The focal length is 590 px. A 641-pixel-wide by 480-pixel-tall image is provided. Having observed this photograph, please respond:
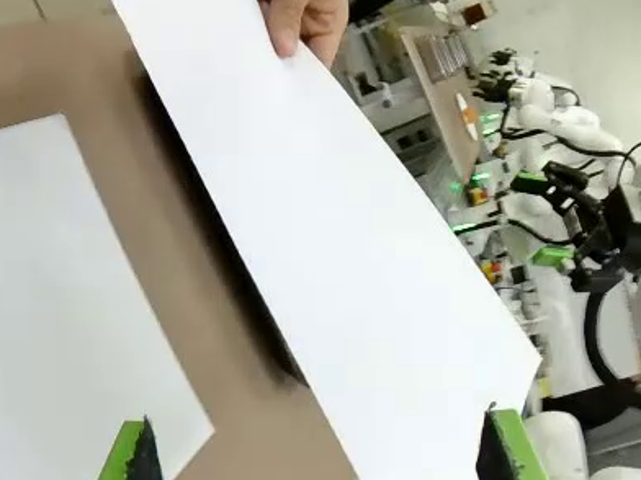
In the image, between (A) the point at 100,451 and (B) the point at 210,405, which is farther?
(B) the point at 210,405

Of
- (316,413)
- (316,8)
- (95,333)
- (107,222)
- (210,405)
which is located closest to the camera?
(316,8)

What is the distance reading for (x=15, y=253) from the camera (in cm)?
36.4

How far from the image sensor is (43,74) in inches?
17.10

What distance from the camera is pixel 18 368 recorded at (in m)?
0.338

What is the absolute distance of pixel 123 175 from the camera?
1.605ft

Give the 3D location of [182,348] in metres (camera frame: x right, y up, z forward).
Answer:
(-0.118, -0.093, 0.490)

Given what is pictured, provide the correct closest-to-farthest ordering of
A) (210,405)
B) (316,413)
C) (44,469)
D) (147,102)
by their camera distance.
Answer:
1. (44,469)
2. (210,405)
3. (147,102)
4. (316,413)

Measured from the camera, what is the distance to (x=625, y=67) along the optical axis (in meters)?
4.295

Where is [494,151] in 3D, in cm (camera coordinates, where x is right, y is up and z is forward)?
(92.5, 47.5, 302.0)

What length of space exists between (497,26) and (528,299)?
3.140 meters

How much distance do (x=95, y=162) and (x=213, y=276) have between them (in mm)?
164

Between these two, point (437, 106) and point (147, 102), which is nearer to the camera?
point (147, 102)

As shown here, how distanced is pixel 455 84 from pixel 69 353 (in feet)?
7.732

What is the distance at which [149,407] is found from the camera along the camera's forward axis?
0.432 metres

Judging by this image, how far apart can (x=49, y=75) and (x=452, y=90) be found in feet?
6.929

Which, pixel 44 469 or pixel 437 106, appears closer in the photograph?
pixel 44 469

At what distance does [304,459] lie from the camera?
23.81 inches

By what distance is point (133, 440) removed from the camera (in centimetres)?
11.7

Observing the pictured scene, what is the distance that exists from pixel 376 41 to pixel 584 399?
2.848 m

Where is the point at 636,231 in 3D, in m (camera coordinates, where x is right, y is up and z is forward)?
(0.327, 0.011, 0.551)

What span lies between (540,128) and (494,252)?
2.011ft

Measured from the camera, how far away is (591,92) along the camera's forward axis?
4487mm
